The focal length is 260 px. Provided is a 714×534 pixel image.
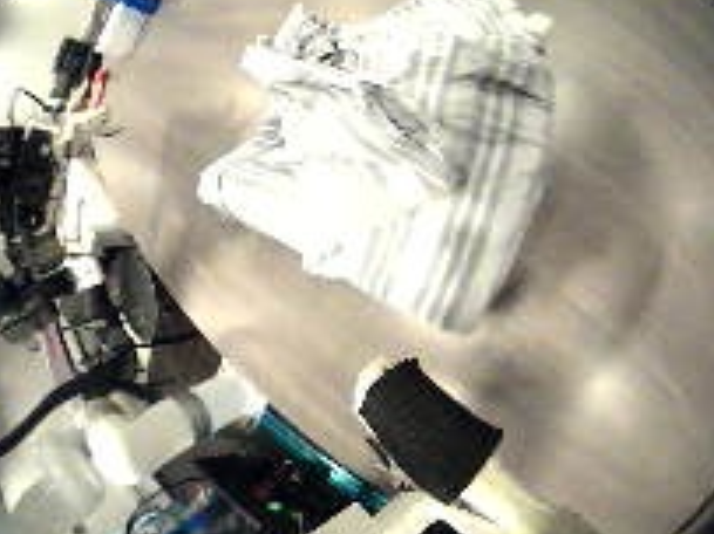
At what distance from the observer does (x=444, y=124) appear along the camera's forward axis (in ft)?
0.636

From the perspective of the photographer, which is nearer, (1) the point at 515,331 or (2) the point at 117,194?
(1) the point at 515,331

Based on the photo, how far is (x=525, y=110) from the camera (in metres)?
0.167

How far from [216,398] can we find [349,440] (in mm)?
265

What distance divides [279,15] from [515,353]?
544 millimetres

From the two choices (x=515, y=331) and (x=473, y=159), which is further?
(x=515, y=331)

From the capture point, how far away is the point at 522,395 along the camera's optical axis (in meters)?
0.239

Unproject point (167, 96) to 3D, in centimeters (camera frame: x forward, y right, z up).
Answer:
(41.1, -39.8, 36.8)

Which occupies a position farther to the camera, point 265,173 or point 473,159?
point 265,173

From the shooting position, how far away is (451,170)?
0.196 m

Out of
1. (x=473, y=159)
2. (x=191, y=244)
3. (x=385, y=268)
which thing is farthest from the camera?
(x=191, y=244)

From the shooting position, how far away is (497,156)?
0.186 meters

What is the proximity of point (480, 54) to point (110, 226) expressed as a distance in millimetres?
1921

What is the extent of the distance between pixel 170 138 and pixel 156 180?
0.314ft

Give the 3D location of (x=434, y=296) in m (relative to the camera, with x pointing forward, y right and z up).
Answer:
(0.216, 0.064, -0.025)

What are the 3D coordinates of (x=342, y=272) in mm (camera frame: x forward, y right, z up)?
(251, -13, -5)

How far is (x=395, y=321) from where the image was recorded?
28.4cm

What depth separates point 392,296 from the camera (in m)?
0.232

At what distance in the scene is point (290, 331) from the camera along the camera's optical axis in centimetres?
33.9

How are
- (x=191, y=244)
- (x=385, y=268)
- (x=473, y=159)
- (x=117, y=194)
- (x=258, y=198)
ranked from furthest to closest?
(x=117, y=194) > (x=191, y=244) > (x=258, y=198) > (x=385, y=268) > (x=473, y=159)

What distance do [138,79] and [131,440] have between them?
33.74 inches

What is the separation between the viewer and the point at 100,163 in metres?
0.598

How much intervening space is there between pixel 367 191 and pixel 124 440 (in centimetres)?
46.4
